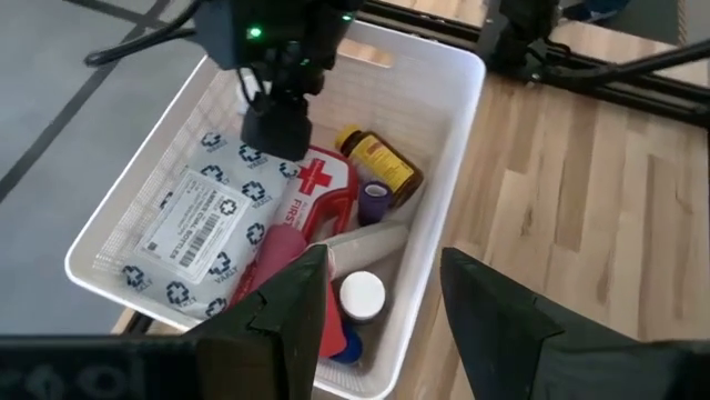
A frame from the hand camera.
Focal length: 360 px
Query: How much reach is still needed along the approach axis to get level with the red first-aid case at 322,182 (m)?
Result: 0.366 m
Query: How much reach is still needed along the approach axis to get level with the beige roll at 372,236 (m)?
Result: 0.318 m
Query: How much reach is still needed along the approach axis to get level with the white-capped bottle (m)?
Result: 0.242 m
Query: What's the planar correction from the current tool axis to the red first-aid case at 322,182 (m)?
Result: 0.059 m left, 0.084 m down
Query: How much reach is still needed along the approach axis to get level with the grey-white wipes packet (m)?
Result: 0.245 m
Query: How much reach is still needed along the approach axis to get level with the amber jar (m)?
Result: 0.399 m
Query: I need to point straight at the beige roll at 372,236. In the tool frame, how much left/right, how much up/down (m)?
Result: 0.007 m right, 0.140 m down
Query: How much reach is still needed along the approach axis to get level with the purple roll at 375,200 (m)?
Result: 0.343 m
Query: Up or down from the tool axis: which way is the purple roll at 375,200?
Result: down
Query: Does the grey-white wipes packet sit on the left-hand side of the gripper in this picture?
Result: yes
